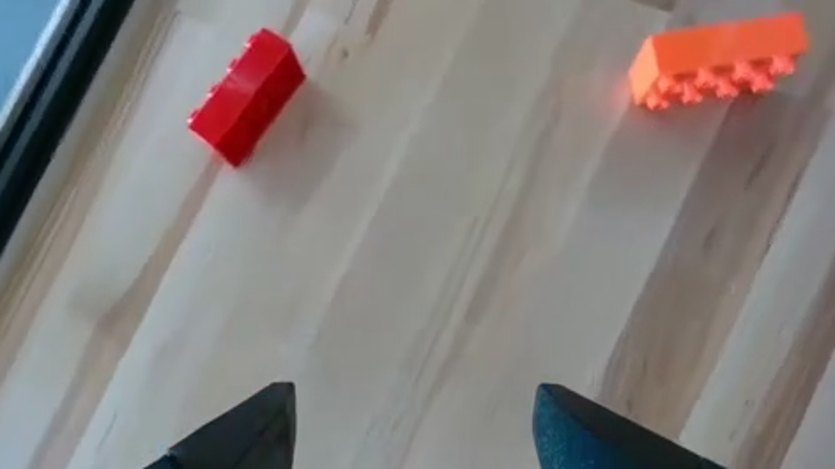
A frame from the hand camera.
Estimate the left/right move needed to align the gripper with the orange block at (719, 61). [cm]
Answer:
About 14 centimetres to the right.
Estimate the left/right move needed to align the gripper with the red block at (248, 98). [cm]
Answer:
About 7 centimetres to the left.
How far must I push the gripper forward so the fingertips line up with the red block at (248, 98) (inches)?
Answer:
Something like 8 inches.
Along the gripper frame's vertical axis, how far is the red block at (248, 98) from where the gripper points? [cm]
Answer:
It's 6 centimetres up.
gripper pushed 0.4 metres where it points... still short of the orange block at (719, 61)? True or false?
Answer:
False.
